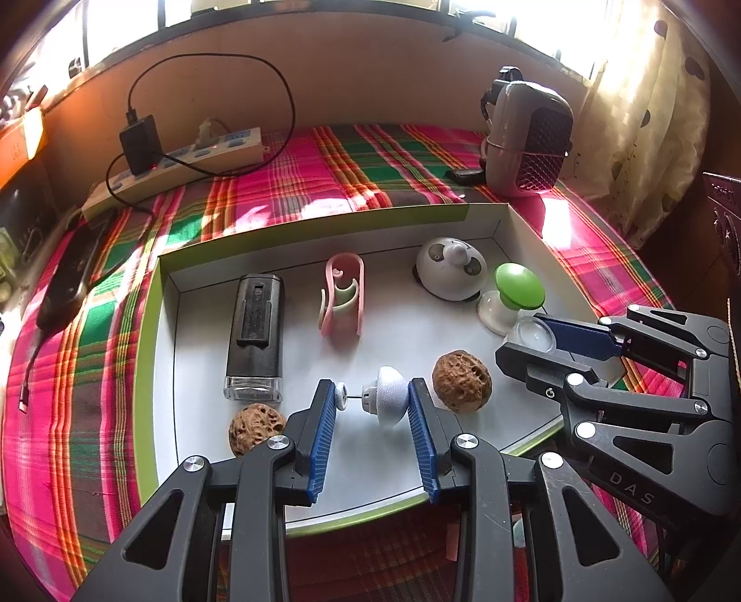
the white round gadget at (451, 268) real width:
4.4 centimeters
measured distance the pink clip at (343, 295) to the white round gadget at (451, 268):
6.6 centimeters
